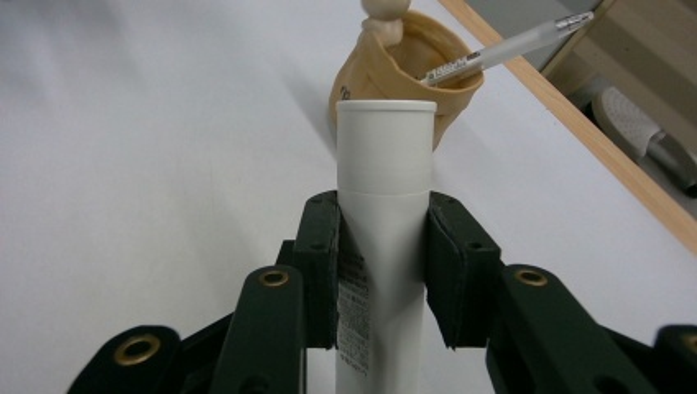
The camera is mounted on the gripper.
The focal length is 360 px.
farther of the point at column 462, row 30 and the point at column 643, row 260 - the point at column 462, row 30
distance camera to the tube near column 387, row 164 - 3.0 inches
measured distance the tube near column 387, row 164 to the cup near column 395, row 68 - 5.1 inches
the cup near column 395, row 68 camera distance - 7.4 inches
